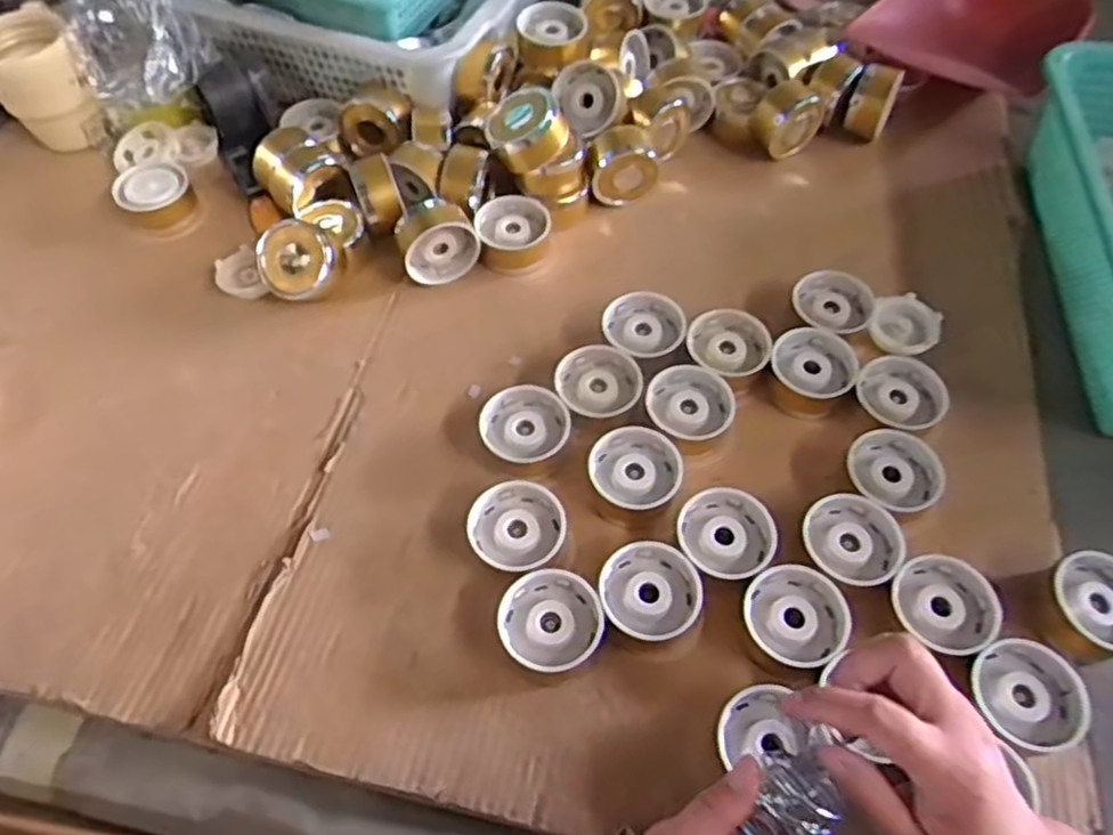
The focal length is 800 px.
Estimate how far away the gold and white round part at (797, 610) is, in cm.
54.6
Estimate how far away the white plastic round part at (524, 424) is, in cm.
63.2
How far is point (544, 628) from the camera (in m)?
0.530
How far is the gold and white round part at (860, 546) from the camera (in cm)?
57.3
